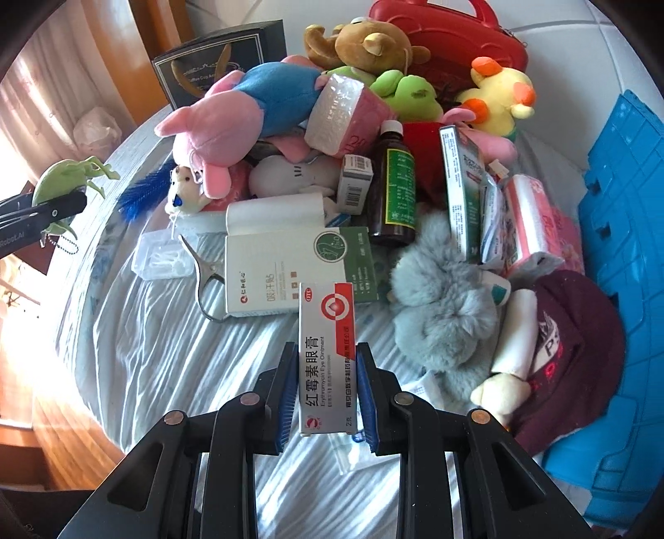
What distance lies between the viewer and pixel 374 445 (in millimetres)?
63

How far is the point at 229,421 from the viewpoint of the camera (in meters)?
0.060

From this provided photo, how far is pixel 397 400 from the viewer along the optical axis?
0.236ft

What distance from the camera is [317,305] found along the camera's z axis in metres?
0.114

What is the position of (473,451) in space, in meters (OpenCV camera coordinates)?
(0.039, 0.047, 0.049)

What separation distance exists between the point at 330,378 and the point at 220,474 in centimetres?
6.5

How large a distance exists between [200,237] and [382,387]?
0.262 metres

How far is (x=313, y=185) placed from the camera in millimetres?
231

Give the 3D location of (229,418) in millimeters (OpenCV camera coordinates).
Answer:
(-29, 40, 62)

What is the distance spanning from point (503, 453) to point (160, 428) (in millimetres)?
99

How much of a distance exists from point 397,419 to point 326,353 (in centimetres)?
4.5

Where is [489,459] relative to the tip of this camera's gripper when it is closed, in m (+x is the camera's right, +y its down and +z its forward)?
(0.040, 0.010, -0.086)

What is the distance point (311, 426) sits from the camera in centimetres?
9.8

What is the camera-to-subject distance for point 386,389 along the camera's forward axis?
3.23 inches

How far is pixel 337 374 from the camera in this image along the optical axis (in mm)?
102

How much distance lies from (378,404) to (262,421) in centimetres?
3.7

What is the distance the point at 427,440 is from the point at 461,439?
1.5cm

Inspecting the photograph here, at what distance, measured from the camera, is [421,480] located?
4.2 cm

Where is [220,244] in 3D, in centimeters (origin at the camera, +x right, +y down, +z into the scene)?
(-12.2, -4.0, 26.4)
